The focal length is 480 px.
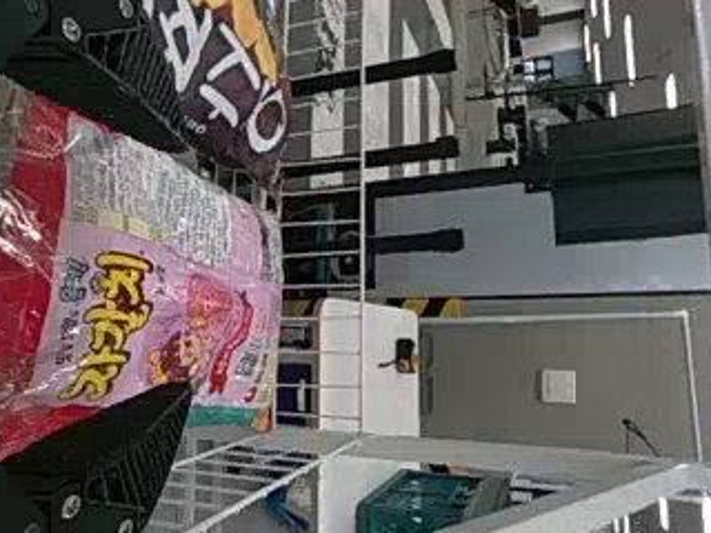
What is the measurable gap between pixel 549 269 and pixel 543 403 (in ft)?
1.70

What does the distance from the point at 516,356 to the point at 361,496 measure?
3.716ft

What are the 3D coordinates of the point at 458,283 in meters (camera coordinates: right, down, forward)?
(0.436, 0.069, 2.015)

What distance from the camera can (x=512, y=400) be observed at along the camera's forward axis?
1849mm

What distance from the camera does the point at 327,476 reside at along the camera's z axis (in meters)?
0.82

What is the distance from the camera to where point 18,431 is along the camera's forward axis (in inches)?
7.73

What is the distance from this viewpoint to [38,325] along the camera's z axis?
0.633ft

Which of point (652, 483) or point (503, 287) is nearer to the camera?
point (652, 483)

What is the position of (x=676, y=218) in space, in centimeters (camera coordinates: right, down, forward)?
(81.5, -12.2, 117.7)

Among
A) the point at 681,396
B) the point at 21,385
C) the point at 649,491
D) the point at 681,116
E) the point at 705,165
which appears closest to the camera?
the point at 21,385

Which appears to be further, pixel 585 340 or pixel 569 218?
pixel 585 340

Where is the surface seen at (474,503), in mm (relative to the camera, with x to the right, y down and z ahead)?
(217, 431, 867)

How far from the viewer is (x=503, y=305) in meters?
1.97

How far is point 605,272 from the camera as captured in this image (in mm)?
1805

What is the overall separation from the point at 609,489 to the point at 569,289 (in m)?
1.76

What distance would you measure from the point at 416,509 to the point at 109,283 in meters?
0.83

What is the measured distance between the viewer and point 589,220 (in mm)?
1245

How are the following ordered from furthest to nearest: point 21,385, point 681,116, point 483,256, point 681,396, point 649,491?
point 483,256 → point 681,396 → point 681,116 → point 649,491 → point 21,385

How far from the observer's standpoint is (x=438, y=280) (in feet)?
6.71

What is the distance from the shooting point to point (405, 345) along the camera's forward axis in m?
1.15

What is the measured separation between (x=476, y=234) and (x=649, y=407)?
90.7cm

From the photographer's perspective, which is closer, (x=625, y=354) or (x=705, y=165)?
(x=705, y=165)

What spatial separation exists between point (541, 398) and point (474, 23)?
268.19 inches
